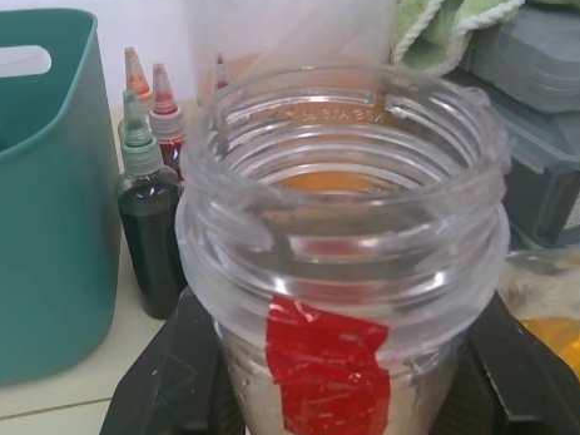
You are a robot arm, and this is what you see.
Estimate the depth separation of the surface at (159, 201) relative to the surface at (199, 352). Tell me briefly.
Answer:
Around 21.0cm deeper.
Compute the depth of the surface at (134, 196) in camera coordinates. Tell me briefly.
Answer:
Maybe 27.3cm.
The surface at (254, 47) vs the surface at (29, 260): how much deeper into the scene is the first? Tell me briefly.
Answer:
Looks like 12.5cm.
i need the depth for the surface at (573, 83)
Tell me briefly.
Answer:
About 31.9cm.
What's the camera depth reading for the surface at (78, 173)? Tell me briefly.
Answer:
Somewhere near 23.2cm.
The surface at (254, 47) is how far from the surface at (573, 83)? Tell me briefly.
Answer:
approx 20.9cm
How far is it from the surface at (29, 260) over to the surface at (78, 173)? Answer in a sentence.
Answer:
That's roughly 4.6cm.
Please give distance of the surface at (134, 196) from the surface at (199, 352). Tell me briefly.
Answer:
roughly 22.4cm
